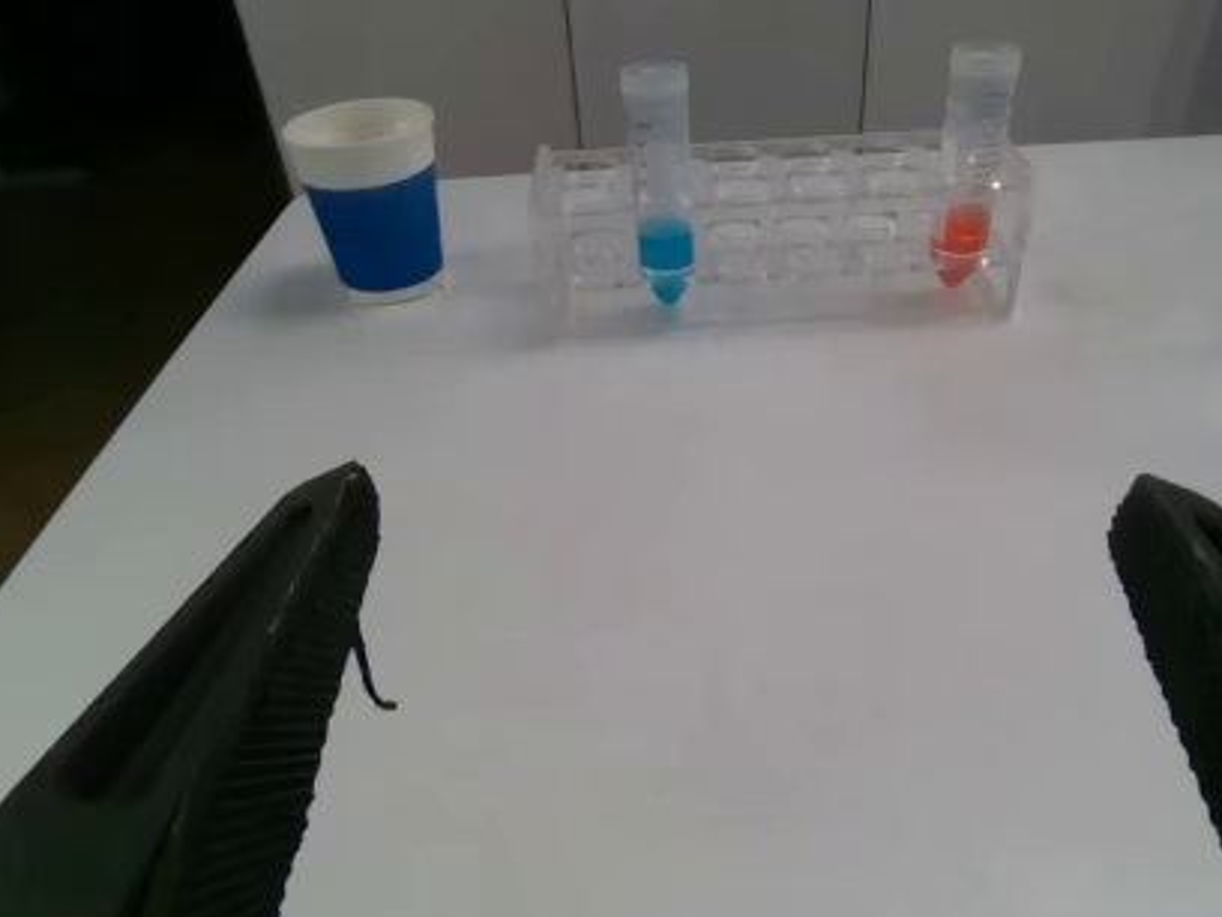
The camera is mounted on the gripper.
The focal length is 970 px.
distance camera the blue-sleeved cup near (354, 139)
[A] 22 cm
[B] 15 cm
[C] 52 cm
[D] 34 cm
[C]

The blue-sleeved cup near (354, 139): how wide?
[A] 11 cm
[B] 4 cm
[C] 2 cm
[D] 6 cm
[D]

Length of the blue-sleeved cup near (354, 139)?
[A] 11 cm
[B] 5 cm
[A]

